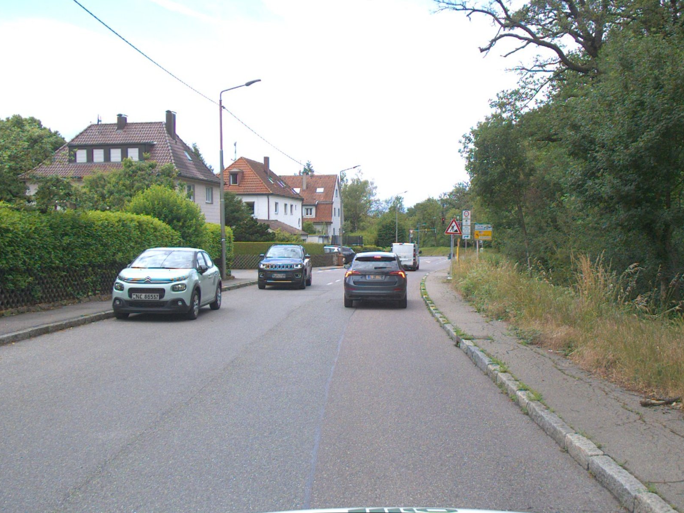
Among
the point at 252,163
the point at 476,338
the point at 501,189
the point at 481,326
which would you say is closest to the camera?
the point at 476,338

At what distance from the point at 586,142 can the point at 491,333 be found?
20.3 feet

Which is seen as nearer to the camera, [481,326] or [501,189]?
[481,326]

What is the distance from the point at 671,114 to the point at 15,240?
13918mm

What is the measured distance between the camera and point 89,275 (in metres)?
17.8

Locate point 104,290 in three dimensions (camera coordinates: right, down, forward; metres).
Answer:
(-6.48, 0.90, 19.07)

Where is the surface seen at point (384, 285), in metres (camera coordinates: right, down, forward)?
(1.11, 0.71, 17.77)

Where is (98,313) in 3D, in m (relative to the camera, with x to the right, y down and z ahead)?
(-5.22, 1.16, 15.02)

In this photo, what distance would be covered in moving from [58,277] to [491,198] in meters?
27.3

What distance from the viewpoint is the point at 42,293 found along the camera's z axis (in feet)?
50.1

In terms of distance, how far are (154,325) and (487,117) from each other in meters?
28.6

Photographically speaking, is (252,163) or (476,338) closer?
(476,338)

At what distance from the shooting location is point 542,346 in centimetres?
1072

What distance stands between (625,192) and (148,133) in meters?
46.6

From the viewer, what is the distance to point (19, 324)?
12.6 meters

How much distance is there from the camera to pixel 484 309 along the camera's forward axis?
16.0 meters

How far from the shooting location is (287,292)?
2506cm

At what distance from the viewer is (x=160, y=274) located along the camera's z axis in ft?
48.0

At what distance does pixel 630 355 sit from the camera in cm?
790

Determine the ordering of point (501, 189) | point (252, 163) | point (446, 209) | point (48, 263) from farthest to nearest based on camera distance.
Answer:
1. point (252, 163)
2. point (501, 189)
3. point (446, 209)
4. point (48, 263)

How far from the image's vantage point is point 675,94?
1509 cm

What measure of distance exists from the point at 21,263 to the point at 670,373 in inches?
486

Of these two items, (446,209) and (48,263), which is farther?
(446,209)
